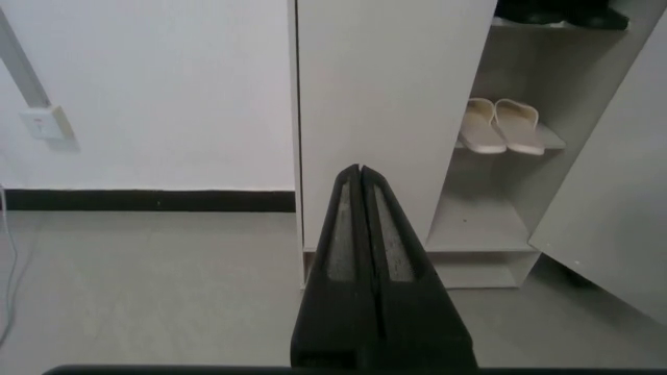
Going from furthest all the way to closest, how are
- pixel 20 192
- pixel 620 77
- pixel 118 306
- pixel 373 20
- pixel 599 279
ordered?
1. pixel 20 192
2. pixel 118 306
3. pixel 599 279
4. pixel 620 77
5. pixel 373 20

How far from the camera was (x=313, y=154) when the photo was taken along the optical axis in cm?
47.4

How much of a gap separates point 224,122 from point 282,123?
0.400 ft

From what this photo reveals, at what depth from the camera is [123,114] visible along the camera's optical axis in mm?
697

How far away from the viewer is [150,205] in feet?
2.719

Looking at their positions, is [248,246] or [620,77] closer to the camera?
[620,77]

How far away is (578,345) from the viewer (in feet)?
2.131

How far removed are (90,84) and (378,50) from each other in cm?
59.0

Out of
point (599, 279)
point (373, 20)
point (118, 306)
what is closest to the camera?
point (373, 20)

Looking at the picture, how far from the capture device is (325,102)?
429 mm

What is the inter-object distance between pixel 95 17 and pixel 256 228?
513 mm

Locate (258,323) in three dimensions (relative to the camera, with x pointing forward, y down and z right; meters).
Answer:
(0.656, 0.252, -0.142)

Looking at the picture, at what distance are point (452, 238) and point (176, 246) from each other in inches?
23.79

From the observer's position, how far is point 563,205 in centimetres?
56.3

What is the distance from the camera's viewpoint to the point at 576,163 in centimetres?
52.6

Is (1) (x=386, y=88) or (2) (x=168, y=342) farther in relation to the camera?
(2) (x=168, y=342)

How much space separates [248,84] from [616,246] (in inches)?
27.24

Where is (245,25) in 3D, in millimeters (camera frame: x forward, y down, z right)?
(605, -298, -155)

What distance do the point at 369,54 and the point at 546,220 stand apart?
17.57 inches

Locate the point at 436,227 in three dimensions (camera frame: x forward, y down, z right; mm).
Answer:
(677, 70, 205)

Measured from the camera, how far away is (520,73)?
683 mm

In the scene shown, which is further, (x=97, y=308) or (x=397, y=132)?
(x=97, y=308)

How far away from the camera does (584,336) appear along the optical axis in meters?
0.662
